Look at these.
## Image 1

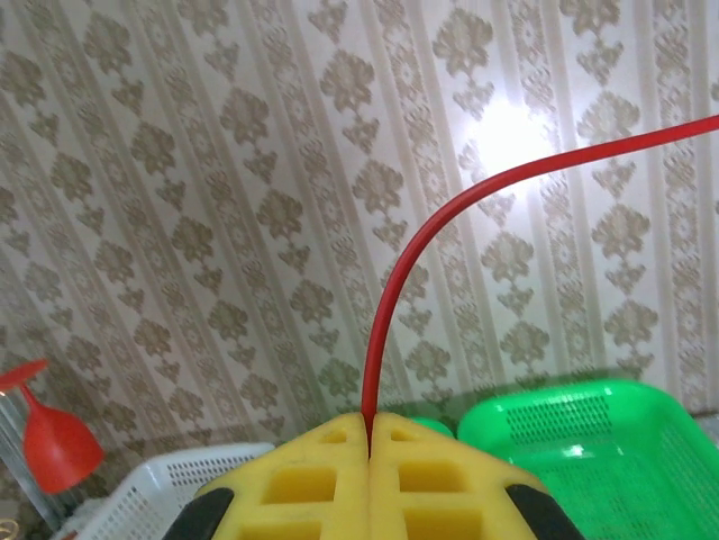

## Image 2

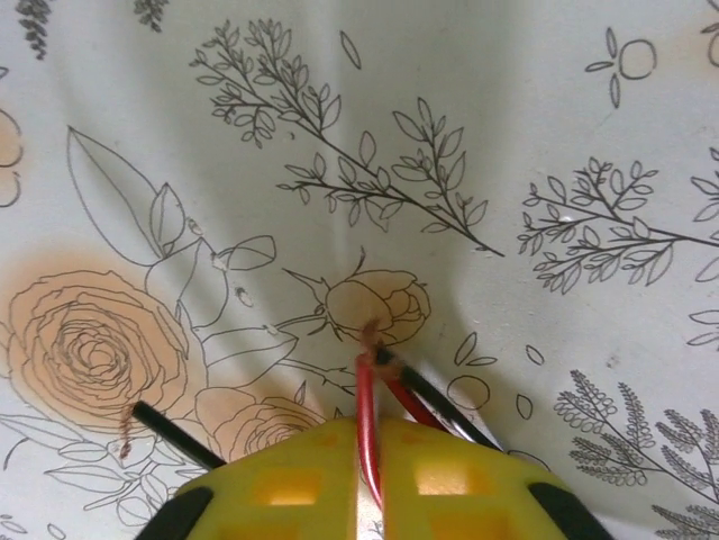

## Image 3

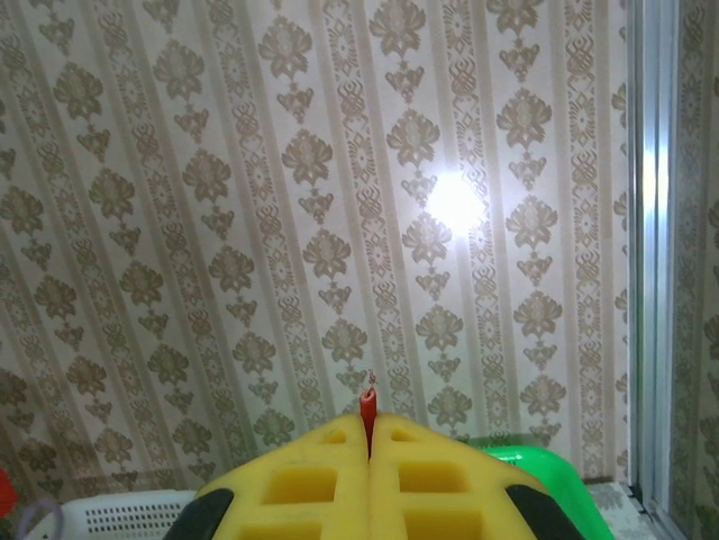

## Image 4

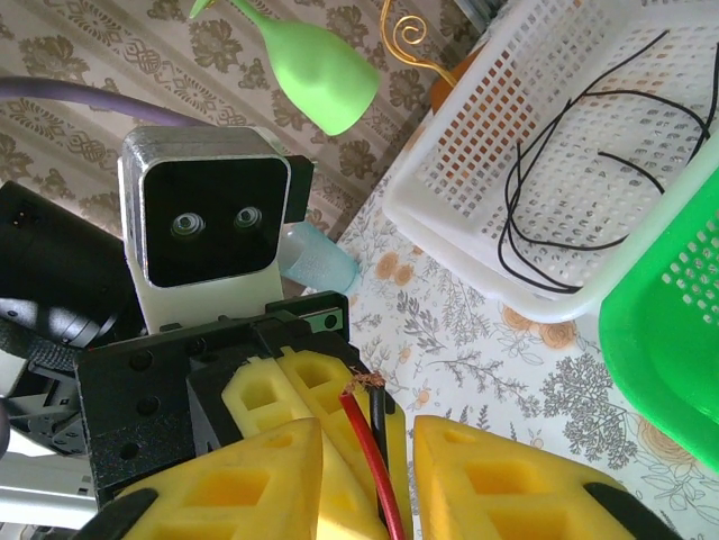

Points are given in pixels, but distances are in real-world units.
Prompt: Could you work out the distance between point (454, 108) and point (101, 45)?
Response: 44.9 cm

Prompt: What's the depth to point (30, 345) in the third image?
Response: 68.6 cm

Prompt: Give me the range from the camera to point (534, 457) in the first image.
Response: 61.0 cm

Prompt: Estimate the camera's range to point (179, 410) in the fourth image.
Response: 13.8 cm

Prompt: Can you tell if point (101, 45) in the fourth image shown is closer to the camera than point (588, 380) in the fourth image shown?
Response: nope

